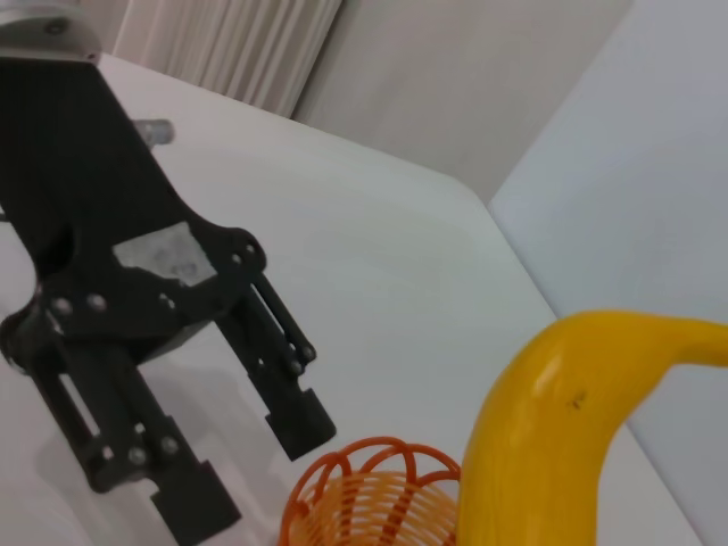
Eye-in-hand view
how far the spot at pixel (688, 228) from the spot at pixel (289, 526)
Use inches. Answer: Somewhere around 14.5 inches.
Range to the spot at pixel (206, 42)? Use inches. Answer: Roughly 65.1 inches from the viewpoint.
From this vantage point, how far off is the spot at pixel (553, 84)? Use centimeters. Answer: About 94.4 centimeters from the camera.
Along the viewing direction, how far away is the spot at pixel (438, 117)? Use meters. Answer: Maybe 1.207 meters.
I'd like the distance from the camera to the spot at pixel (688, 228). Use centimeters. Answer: About 49.8 centimeters.
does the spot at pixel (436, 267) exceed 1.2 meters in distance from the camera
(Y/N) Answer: N.
